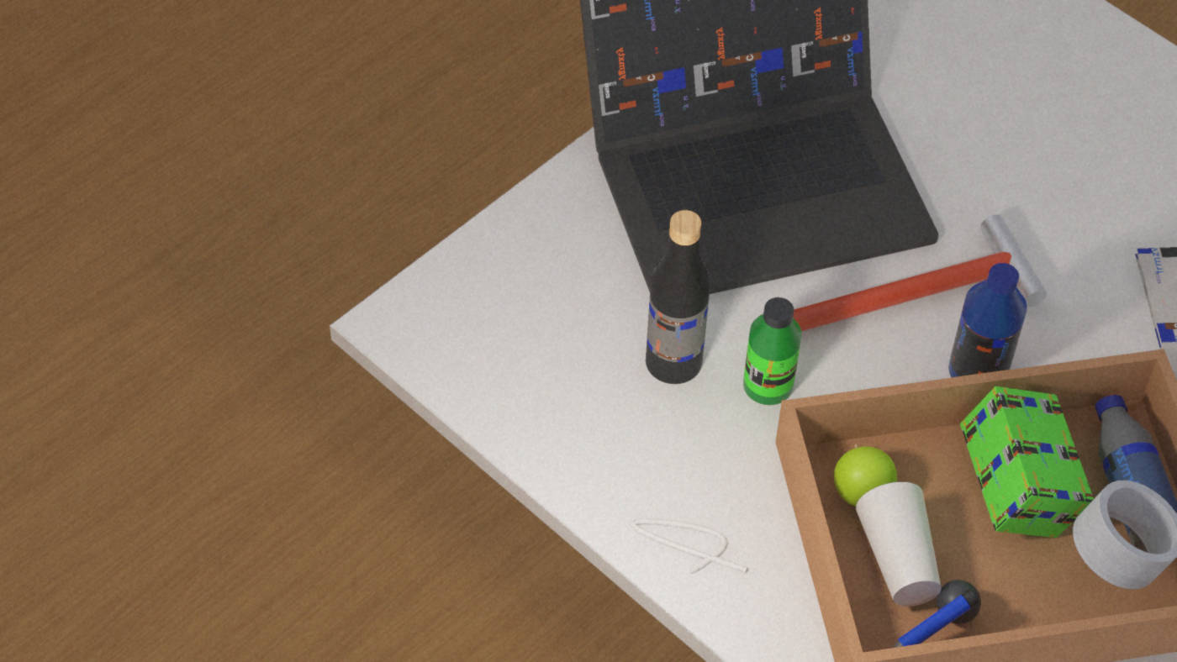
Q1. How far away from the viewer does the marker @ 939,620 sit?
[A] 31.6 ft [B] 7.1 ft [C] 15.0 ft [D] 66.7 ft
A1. B

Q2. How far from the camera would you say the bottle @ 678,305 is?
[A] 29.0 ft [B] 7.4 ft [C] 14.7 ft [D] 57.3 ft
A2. B

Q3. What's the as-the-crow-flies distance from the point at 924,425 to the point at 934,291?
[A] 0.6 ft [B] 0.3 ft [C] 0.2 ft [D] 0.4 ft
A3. A

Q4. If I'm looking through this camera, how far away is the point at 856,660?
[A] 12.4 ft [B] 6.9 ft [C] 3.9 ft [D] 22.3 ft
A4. B

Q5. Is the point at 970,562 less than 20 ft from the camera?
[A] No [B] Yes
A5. B

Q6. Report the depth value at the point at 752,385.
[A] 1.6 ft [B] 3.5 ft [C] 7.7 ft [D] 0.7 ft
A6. C

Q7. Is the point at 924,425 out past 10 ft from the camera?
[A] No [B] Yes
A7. A

